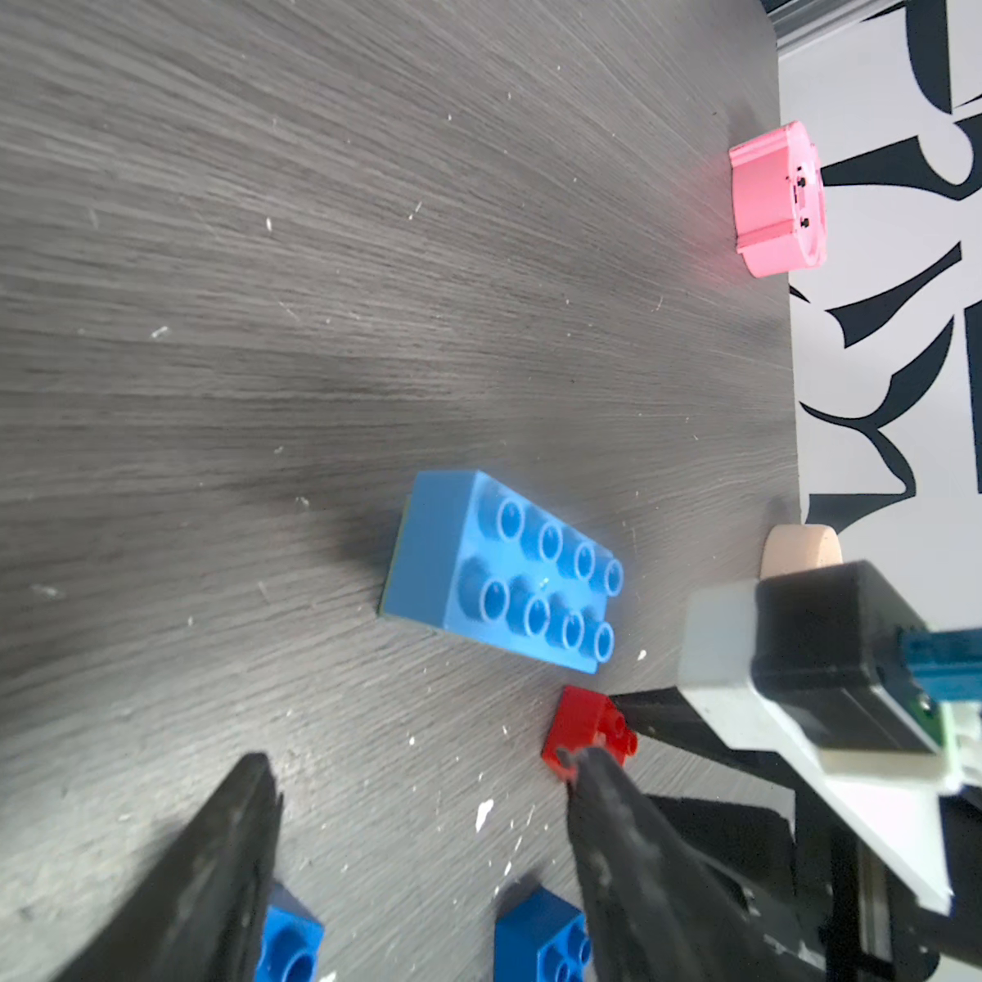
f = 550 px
### Is the gripper more to the left than the top blue brick at pixel 494,574 is?
yes

### What's the along-axis gap between the gripper tips and the top blue brick at pixel 494,574?
33mm

### State the up/down offset of the top blue brick at pixel 494,574 from the gripper's pointing line in the gripper's frame.
up: 17mm

